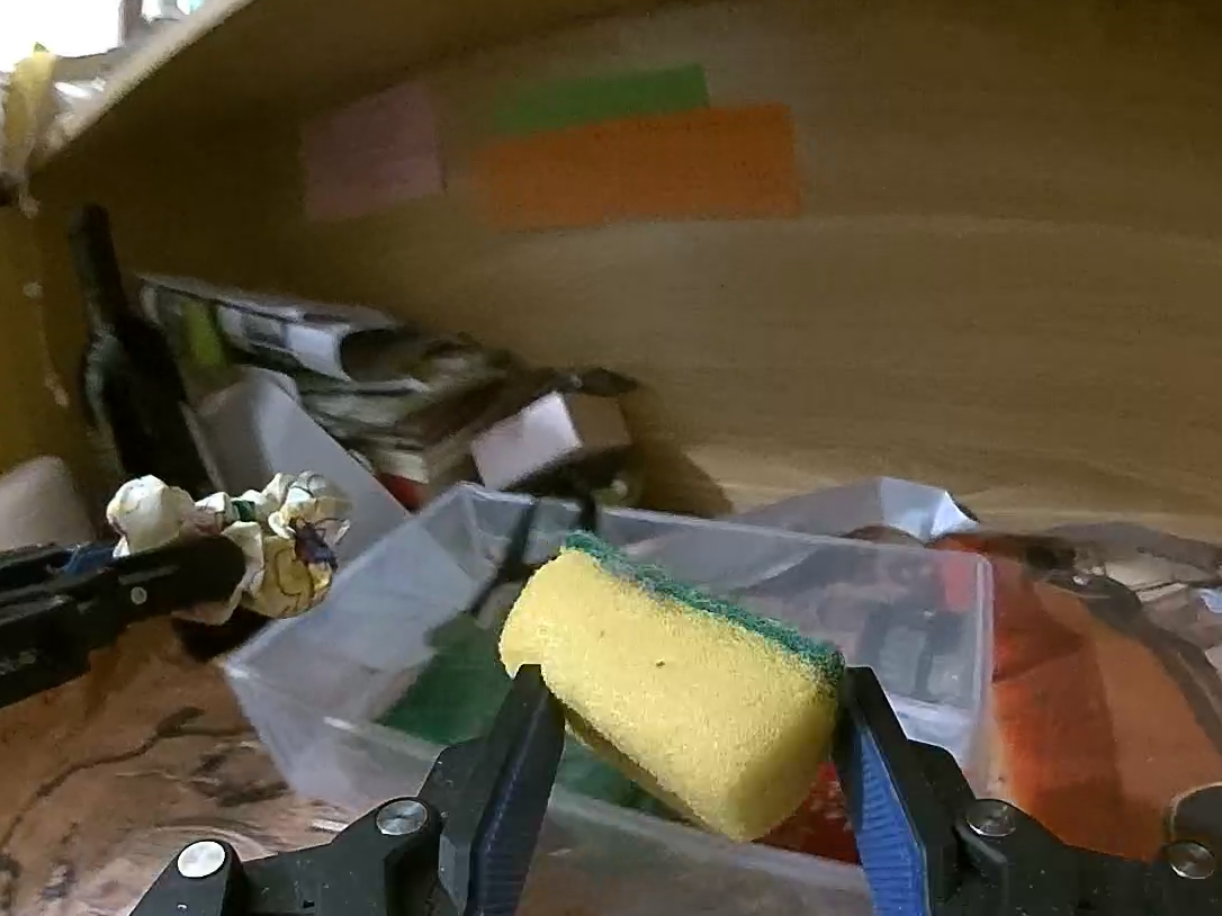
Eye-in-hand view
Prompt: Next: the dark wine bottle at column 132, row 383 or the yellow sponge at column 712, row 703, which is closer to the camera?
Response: the yellow sponge

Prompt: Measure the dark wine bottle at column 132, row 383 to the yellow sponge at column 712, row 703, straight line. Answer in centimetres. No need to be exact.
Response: 39 centimetres

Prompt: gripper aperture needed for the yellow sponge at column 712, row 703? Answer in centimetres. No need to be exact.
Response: 3 centimetres

